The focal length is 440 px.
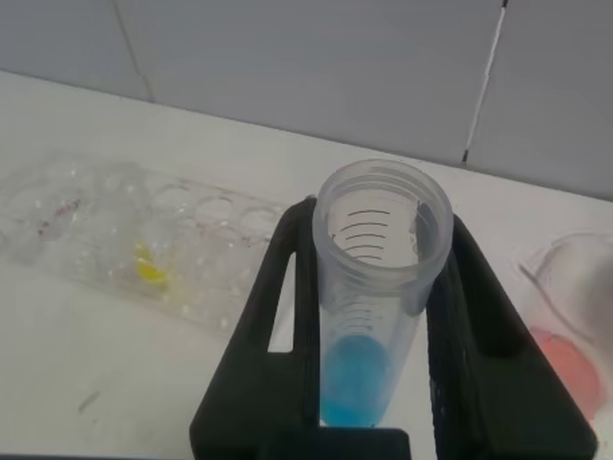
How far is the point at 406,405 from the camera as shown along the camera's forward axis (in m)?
0.288

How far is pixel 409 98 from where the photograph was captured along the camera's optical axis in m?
0.425

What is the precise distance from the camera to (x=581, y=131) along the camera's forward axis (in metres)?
0.376

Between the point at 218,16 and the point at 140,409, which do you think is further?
the point at 218,16

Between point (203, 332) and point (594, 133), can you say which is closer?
point (203, 332)

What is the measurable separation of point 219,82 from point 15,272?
281 millimetres

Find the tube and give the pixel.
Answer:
[370,299]

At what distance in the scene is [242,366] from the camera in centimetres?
7.8

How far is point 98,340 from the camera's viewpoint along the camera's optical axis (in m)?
0.339

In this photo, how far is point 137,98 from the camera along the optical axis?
0.579m

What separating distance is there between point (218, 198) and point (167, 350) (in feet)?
0.548

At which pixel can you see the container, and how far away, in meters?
[574,319], 0.323 meters

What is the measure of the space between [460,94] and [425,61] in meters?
0.046

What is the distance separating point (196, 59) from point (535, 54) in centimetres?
34.8

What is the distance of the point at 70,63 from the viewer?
58.3 cm

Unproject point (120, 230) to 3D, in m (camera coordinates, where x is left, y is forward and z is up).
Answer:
(0.168, 0.406, -0.001)

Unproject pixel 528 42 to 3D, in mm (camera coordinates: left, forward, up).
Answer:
(-182, 346, 153)

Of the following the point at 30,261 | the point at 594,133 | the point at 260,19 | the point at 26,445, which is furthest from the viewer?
the point at 260,19

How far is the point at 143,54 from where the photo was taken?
1.718ft
